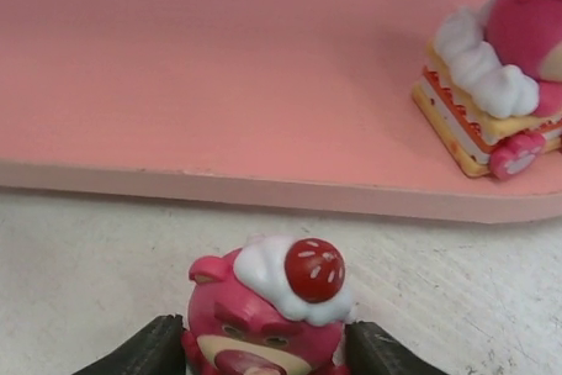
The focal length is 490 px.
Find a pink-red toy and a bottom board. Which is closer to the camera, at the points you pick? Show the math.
Pink-red toy: pixel (271, 302), depth ≈ 11.3 cm
Bottom board: pixel (247, 80), depth ≈ 16.4 cm
Comparison: 11.3 < 16.4
Closer to the camera: pink-red toy
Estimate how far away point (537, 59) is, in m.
0.12
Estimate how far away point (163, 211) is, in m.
0.17
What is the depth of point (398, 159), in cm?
14.9
